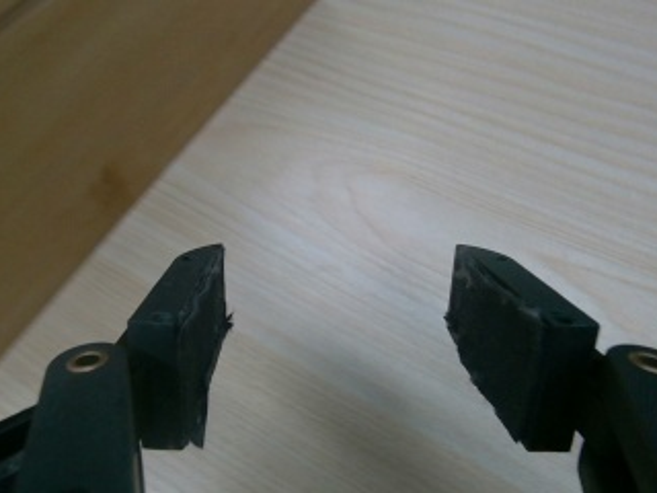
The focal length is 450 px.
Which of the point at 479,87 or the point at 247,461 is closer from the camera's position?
the point at 247,461

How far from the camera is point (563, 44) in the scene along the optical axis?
0.663ft

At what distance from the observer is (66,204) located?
5.09 inches

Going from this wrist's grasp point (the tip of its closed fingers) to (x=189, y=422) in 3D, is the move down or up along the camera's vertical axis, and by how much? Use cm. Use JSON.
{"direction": "down", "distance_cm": 2.2}

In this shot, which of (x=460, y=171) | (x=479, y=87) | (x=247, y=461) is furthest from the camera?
(x=479, y=87)

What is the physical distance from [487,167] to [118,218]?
5.33 inches

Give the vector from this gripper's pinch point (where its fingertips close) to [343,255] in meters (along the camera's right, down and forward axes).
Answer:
(0.004, -0.003, 0.038)

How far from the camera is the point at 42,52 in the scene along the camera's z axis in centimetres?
10.2

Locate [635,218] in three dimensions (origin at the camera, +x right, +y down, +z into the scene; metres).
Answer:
(0.105, -0.010, 0.159)

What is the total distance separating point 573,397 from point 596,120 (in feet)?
0.492

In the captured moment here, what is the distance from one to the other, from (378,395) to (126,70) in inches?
4.75

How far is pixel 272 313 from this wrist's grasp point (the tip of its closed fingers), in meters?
0.037

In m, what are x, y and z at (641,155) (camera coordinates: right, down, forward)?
(0.116, -0.034, 0.172)

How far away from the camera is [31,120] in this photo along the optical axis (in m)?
0.107

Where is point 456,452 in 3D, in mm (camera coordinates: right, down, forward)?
(34, 56, 122)

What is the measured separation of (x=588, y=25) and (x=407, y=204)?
13.2cm

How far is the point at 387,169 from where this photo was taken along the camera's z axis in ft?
0.551

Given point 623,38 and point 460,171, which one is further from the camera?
point 623,38

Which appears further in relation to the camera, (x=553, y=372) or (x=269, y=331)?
(x=269, y=331)

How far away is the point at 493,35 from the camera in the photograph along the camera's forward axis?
0.205 m

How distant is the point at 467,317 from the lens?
0.280ft

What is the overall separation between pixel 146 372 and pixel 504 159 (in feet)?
0.489

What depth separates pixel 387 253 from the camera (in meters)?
0.152

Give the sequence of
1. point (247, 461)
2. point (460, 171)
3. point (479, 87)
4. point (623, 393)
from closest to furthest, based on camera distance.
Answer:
point (623, 393)
point (247, 461)
point (460, 171)
point (479, 87)

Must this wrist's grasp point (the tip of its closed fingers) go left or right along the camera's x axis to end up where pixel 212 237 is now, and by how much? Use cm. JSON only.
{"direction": "left", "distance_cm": 4.2}

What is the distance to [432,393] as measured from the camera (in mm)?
130
